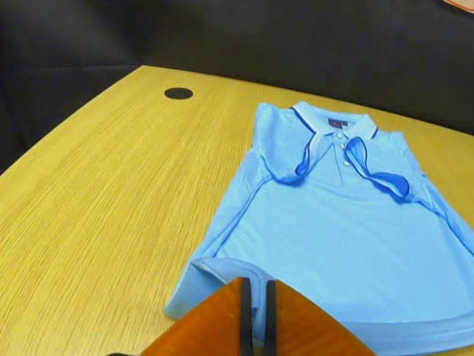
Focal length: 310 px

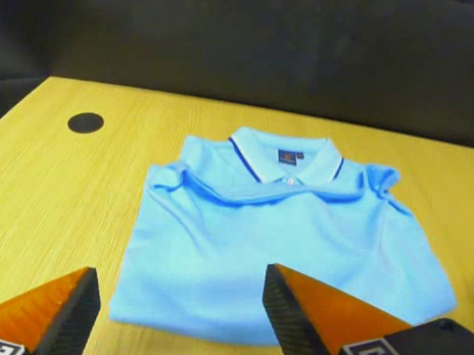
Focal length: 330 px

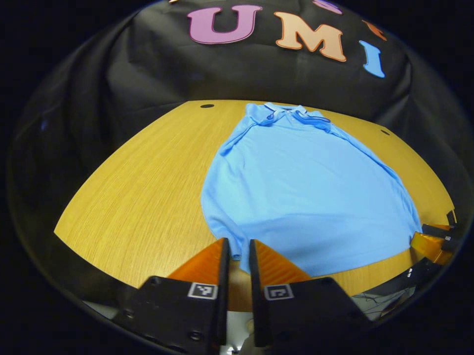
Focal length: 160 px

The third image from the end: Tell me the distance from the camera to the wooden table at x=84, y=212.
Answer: 28.2 centimetres
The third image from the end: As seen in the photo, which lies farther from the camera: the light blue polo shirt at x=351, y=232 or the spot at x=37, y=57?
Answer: the spot at x=37, y=57
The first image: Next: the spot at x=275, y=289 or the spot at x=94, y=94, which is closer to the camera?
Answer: the spot at x=275, y=289
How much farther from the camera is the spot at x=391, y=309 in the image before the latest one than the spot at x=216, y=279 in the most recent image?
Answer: 19.5 centimetres
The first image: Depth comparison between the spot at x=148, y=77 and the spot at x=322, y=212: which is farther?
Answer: the spot at x=148, y=77
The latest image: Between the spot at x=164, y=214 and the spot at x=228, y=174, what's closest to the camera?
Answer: the spot at x=164, y=214
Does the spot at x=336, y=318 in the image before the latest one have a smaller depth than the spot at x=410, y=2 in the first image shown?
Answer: yes
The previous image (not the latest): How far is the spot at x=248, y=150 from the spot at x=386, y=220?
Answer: 20.7 centimetres
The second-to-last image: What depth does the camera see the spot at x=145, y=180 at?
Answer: 36.4 centimetres
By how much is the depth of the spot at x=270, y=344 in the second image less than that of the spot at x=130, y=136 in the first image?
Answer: 16.3 centimetres
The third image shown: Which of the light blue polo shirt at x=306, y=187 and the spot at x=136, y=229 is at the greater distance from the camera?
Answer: the light blue polo shirt at x=306, y=187
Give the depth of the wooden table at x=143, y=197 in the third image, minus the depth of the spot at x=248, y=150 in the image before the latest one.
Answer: -23.3 centimetres
